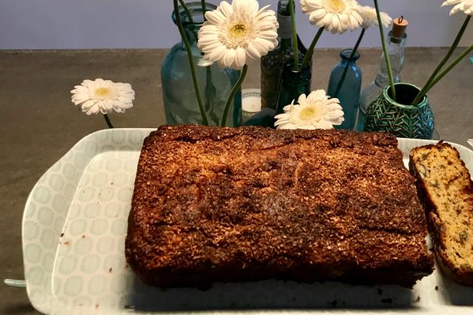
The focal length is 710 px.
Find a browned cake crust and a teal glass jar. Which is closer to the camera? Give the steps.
Browned cake crust: at (275, 209), depth: about 61.6 cm
Teal glass jar: at (205, 73), depth: about 76.4 cm
Compare the depths: 61.6 < 76.4
Closer: browned cake crust
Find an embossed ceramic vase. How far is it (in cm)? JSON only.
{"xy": [400, 113], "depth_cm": 72.4}
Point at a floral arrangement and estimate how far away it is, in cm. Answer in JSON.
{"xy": [319, 0], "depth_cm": 63.4}
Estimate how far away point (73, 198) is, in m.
0.673
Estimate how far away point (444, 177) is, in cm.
70.2
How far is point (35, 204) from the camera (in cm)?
64.2
